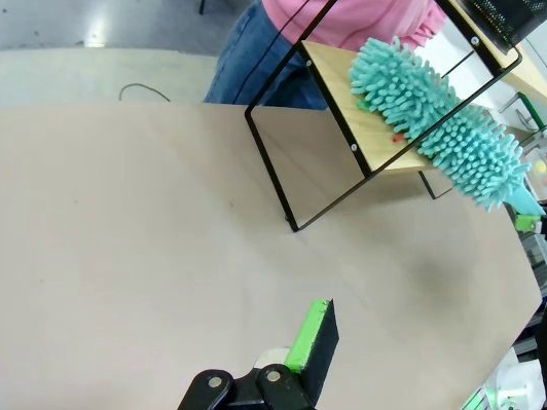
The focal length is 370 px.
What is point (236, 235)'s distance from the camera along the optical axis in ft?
1.618

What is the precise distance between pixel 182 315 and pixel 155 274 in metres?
0.057

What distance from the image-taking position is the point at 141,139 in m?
0.488

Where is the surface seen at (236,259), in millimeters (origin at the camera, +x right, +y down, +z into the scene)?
(-48, 70, 475)

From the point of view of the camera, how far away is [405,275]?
577mm

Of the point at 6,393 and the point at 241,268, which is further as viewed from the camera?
the point at 241,268

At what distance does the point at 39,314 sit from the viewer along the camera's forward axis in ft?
0.985

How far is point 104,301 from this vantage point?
35.8 cm

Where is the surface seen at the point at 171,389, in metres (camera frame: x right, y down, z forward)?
(-0.112, 0.198, 0.356)

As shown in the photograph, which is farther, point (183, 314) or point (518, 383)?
point (518, 383)

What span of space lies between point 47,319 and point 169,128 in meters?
0.317

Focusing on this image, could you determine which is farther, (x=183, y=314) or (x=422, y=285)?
(x=422, y=285)

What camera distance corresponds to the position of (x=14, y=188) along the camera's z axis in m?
0.340

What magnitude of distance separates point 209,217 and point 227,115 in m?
0.193

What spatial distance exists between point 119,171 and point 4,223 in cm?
16.7

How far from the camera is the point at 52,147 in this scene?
1.298 ft

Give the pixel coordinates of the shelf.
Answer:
[333,75]

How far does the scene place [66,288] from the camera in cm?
33.5
